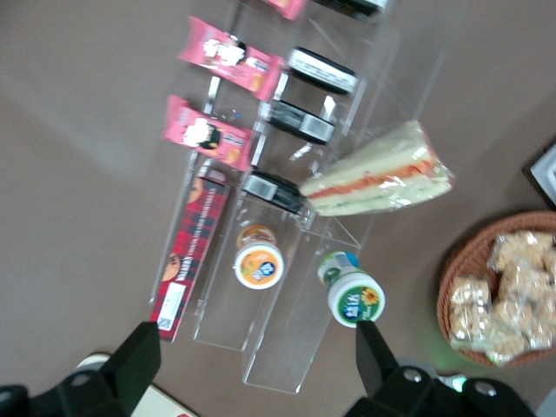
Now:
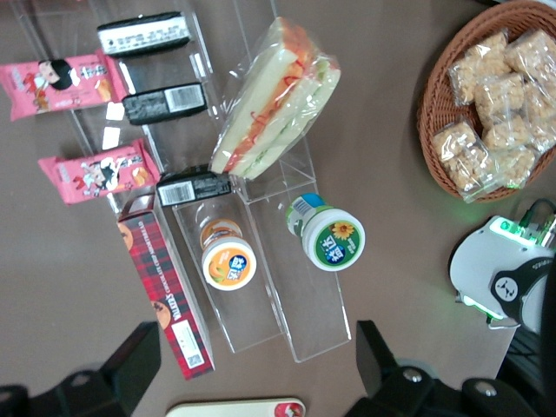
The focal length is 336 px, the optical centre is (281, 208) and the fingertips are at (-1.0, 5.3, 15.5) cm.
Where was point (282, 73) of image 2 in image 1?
[411, 162]
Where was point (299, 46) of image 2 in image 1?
[433, 152]
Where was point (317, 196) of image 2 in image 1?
[355, 260]
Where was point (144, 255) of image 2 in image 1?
[196, 215]
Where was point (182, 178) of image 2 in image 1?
[271, 179]
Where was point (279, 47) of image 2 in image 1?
[421, 144]
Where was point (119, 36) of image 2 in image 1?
[306, 60]
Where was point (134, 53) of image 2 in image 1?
[304, 76]
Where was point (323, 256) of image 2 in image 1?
[342, 307]
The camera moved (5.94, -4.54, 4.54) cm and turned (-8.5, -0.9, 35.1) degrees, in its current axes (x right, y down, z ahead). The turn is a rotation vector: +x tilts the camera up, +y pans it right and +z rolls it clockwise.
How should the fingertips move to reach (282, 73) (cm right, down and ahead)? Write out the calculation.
Same point in image 1: (411, 162)
Lens distortion: small
Without the rotation = (411, 162) rotated by (8.5, 0.9, -35.1) degrees = (355, 40)
Shift in x = 355 − 282 = 73 px
Pixels from centre = 355 − 281 = 74 px
Depth = (focal length × move right − pixels from centre × move ahead) / shift = (336 × 5.94 − 74 × 4.54) / 73 = (1995.84 − 335.96) / 73 = 1659.88 / 73 = 22.7 cm
Right of the camera = (x − centre x) × depth / focal length = (282 − 281) × 22.7 / 336 = 0.1 cm
Down from the camera = (y − centre y) × depth / focal length = (73 − 208) × 22.7 / 336 = -9.1 cm
Offset = (right, down, depth) − fingertips = (0.1, -9.1, 22.7) − (-1.0, 5.3, 15.5) = (1.1, -14.4, 7.2) cm
Would closing now pinch that exact spot? no
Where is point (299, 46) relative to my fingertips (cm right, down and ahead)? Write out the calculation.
Same point in image 1: (433, 152)
Lens distortion: small
Without the rotation = (433, 152) rotated by (8.5, 0.9, -35.1) degrees = (369, 16)
Shift in x = 369 − 299 = 70 px
Pixels from centre = 369 − 281 = 88 px
Depth = (focal length × move right − pixels from centre × move ahead) / shift = (336 × 5.94 − 88 × 4.54) / 70 = (1995.84 − 399.52) / 70 = 1596.32 / 70 = 22.8 cm
Right of the camera ≈ 1.2 cm
Down from the camera ≈ -11.2 cm
Offset = (right, down, depth) − fingertips = (1.2, -11.2, 22.8) − (-1.0, 5.3, 15.5) = (2.2, -16.5, 7.3) cm
Would closing now pinch that exact spot? no
